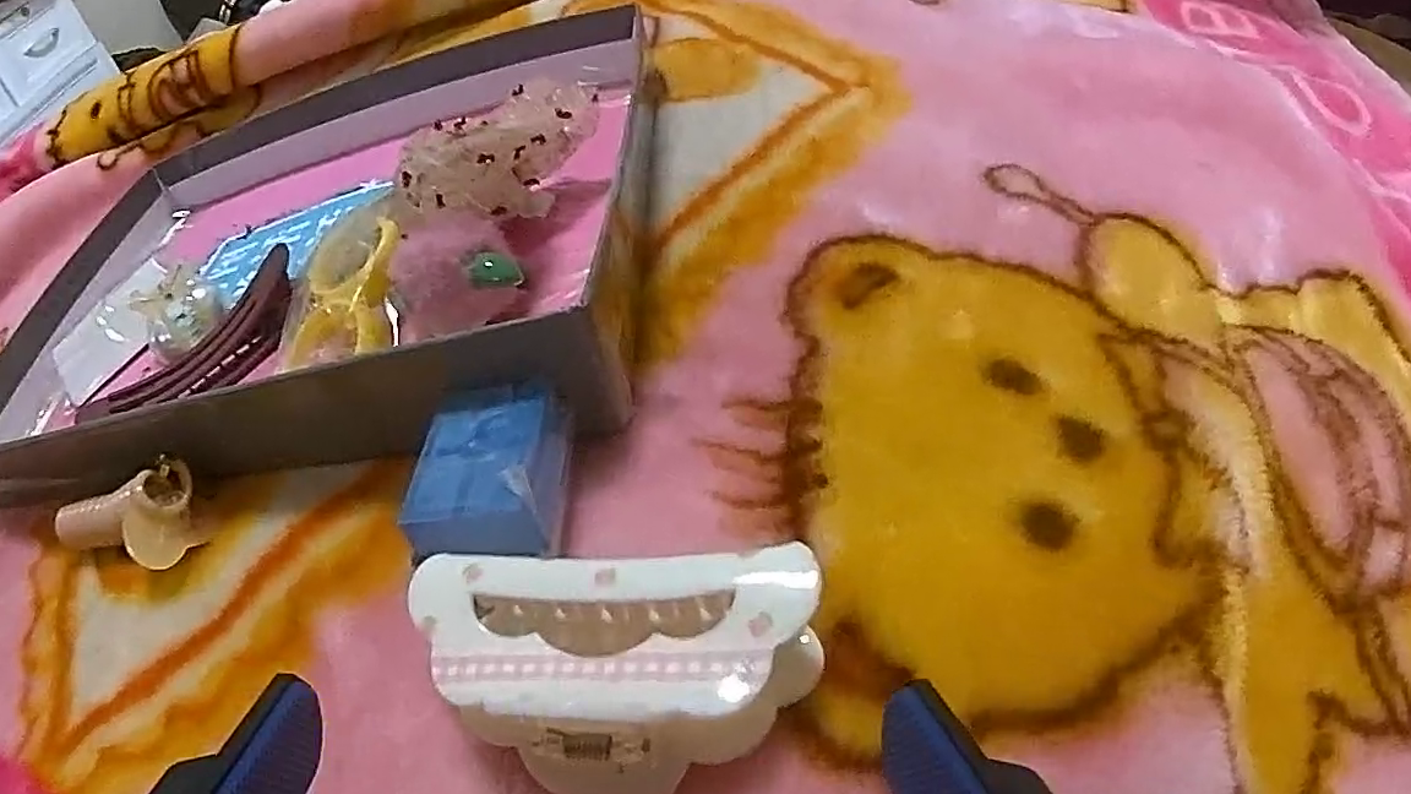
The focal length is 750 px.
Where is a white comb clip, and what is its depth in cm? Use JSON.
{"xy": [685, 661], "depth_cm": 11.7}
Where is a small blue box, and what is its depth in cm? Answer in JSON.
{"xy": [488, 483], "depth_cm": 15.5}
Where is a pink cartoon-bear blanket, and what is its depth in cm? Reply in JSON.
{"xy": [1148, 379], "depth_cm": 14.3}
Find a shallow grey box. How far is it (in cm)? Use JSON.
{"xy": [372, 406], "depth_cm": 18.3}
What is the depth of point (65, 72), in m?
1.102
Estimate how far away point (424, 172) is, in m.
0.203
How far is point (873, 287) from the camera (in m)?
0.191
